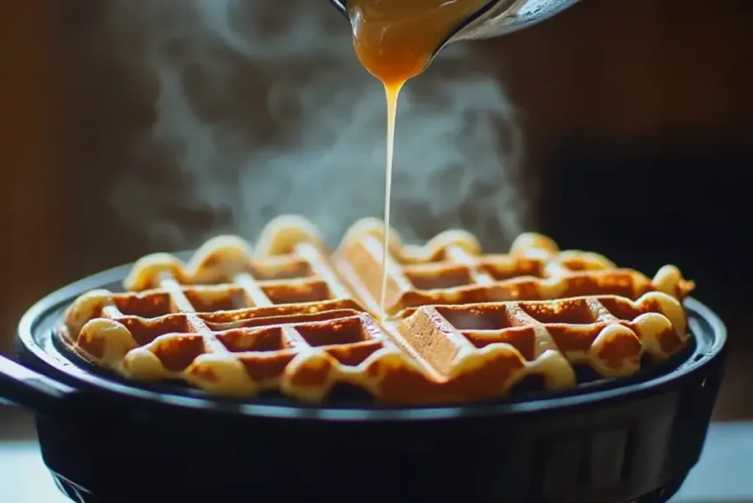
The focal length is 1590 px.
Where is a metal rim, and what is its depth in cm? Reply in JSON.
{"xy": [334, 412], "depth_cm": 42.1}
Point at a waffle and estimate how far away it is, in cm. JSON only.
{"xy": [343, 334], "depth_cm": 49.1}
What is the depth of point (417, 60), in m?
0.50
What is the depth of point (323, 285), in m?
0.54
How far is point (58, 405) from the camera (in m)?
0.43
